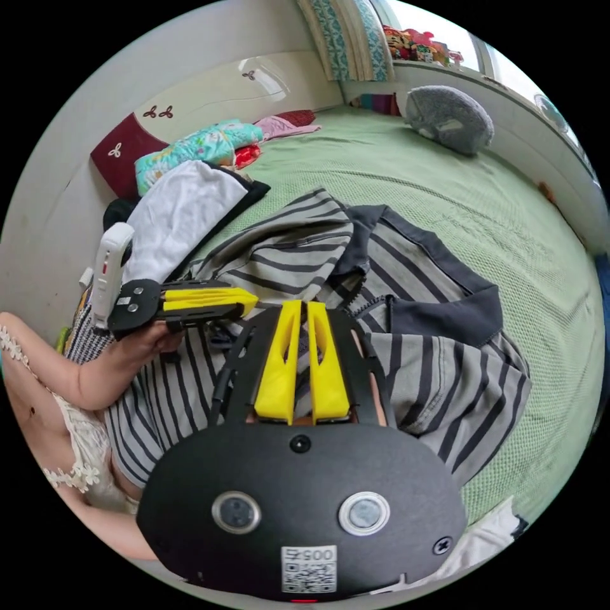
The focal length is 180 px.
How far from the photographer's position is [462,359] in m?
0.140

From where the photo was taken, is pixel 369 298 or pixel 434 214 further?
pixel 434 214

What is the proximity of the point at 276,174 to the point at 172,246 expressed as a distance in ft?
1.166

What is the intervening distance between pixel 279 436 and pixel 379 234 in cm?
28.3

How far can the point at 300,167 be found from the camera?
42.3cm

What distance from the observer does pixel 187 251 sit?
316 millimetres

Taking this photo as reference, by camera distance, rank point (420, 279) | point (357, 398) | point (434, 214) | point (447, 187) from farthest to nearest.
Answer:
point (447, 187) > point (434, 214) > point (420, 279) > point (357, 398)

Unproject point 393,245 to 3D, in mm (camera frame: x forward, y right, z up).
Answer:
(235, 127, 94)

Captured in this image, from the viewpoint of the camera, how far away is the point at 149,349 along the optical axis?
0.557 ft

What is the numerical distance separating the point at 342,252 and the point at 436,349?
17.0 centimetres

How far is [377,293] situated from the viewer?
0.224 metres

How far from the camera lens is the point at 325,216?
274 mm

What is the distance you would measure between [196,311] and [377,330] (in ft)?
0.687

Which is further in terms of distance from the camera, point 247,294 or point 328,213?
point 328,213

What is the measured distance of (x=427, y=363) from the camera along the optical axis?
149 mm

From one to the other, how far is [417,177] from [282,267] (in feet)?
1.373

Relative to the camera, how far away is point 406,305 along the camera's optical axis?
199 millimetres

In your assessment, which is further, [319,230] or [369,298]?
[319,230]

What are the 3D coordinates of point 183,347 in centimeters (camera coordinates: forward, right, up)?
(27.0, -22.1, -6.9)

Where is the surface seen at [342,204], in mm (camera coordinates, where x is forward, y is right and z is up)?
(294, 65, 195)

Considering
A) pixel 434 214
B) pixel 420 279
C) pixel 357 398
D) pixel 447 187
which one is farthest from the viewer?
pixel 447 187

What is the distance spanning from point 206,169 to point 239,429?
511mm

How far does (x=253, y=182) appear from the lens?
1.162ft
